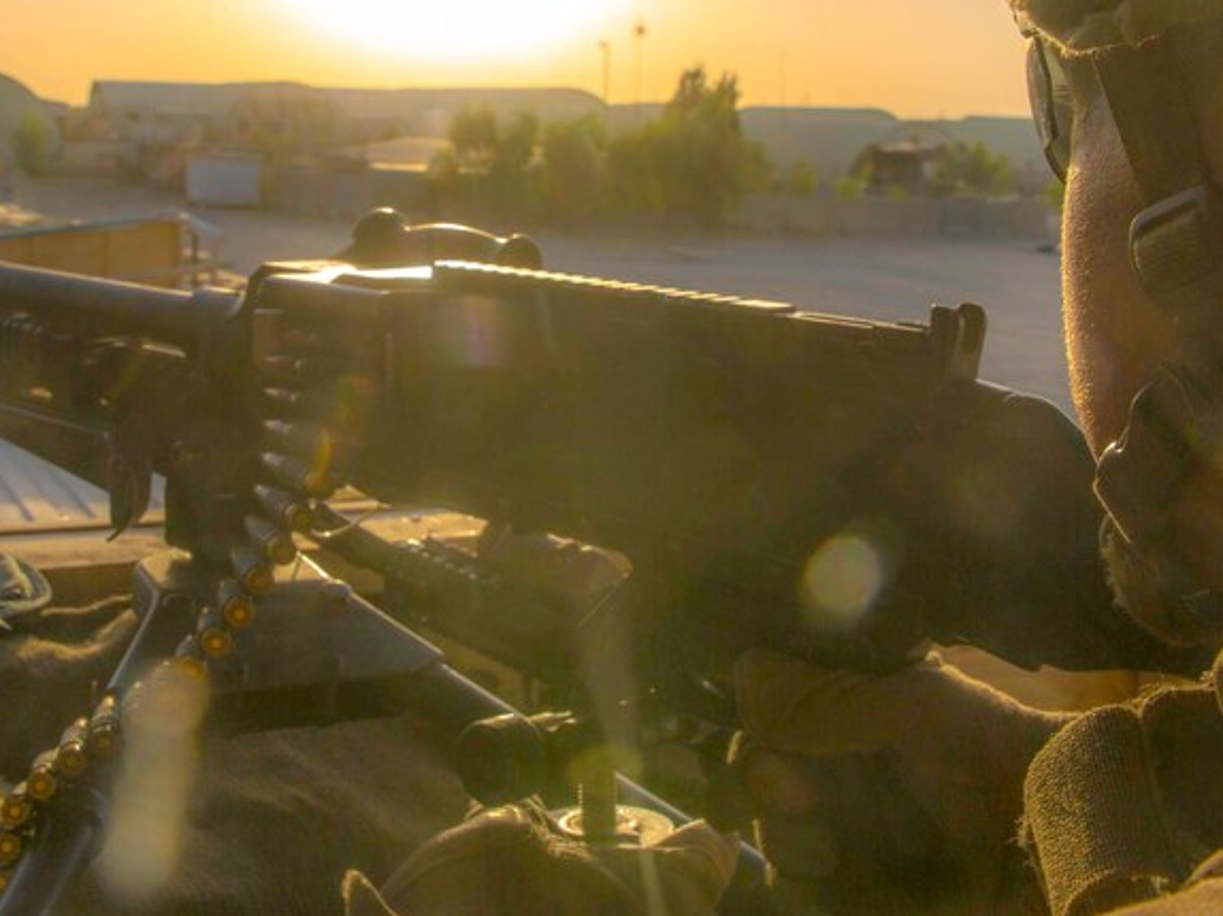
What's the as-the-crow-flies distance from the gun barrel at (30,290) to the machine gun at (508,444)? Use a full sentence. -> A straight line from the gun barrel at (30,290) to the machine gun at (508,444) would be 21.6in long.
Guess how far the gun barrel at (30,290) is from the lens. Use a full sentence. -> In camera coordinates, the gun barrel at (30,290) has a depth of 50.8in.
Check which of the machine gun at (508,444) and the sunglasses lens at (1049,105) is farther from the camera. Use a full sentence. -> Between the machine gun at (508,444) and the sunglasses lens at (1049,105), the more distant from the lens is the machine gun.
